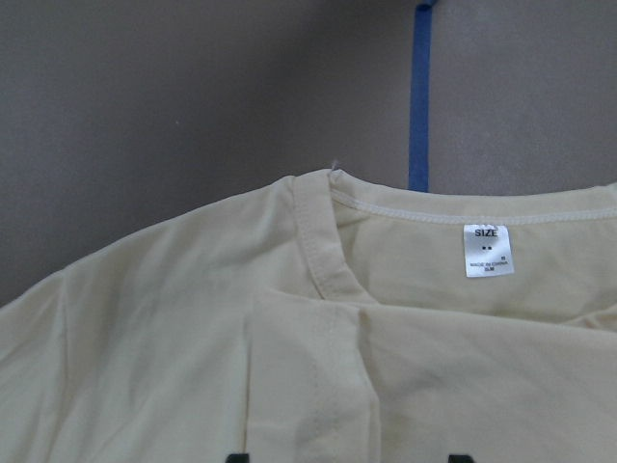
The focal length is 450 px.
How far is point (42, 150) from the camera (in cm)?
26.0
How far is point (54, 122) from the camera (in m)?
0.267
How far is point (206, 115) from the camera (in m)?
0.258
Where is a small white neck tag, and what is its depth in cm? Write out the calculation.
Pixel: (487, 241)
Edges: (486, 225), (490, 276)
Apparent size = √((490 − 486)² + (276 − 225)²) = 51 px
Actual size ≈ 2.5 cm
Distance from the camera = focal length × actual size / apparent size = 450 × 2.5 / 51 = 22.1 cm
